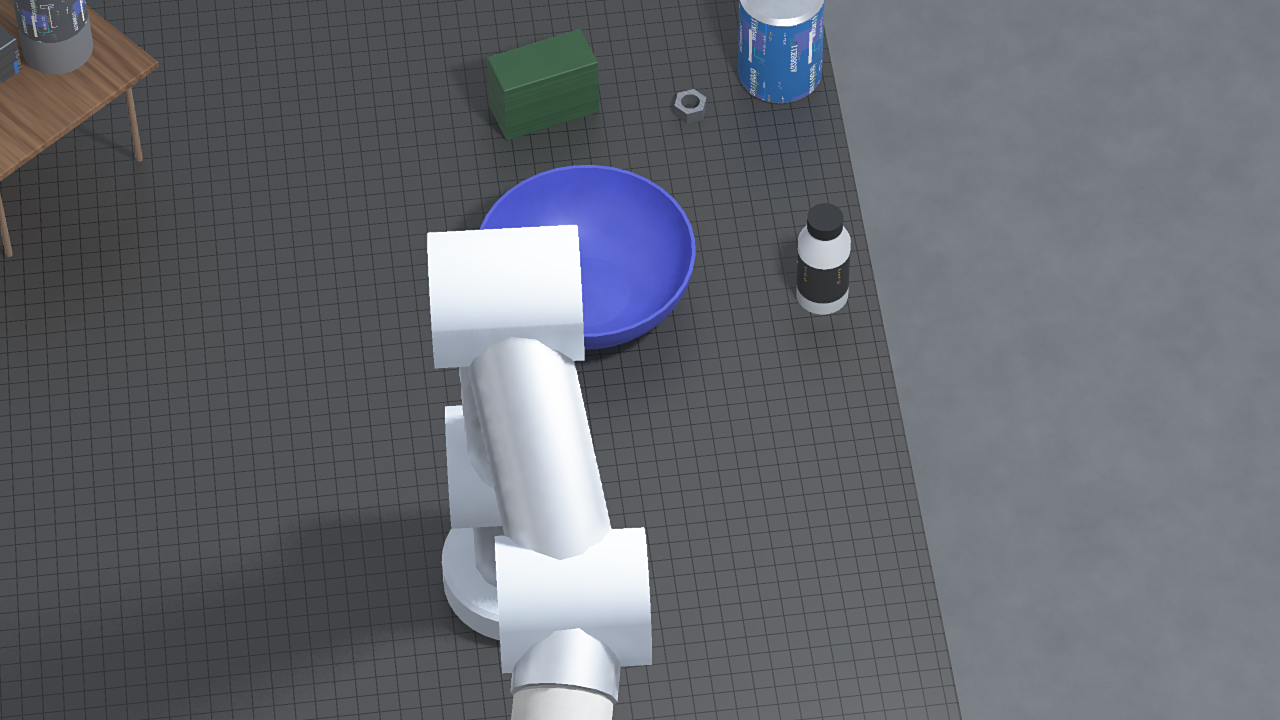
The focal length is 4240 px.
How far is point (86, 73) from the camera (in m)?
3.583
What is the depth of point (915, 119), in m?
4.534
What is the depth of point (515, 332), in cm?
292.5
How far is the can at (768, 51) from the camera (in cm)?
368.5
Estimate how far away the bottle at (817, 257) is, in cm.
350.6
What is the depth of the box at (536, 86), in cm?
371.5
